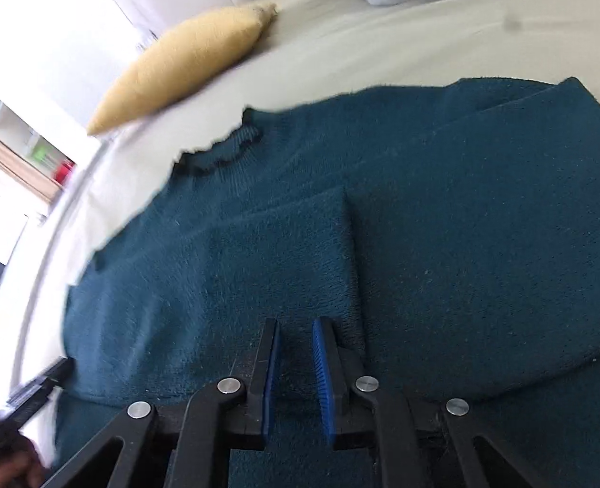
Let me check the distance from the surface at [279, 18] to the surface at [99, 442]. [cm] Just the number. -> 83.7
How do the surface at [188, 146] and the surface at [272, 473] compare, which is closer to the camera? -> surface at [272, 473]
How far is the surface at [279, 18] from me, looking through this camera (cm)? Just the number. -> 59.5
Along the viewing direction, how far away is the surface at [379, 204] (cm)? Just the number. -> 15.3
Estimate the distance between the camera and the surface at [409, 347]. [cm] Just the number. -> 11.0
What's the z-distance of the surface at [443, 96] from the camera (cm)? Just the number. -> 17.1
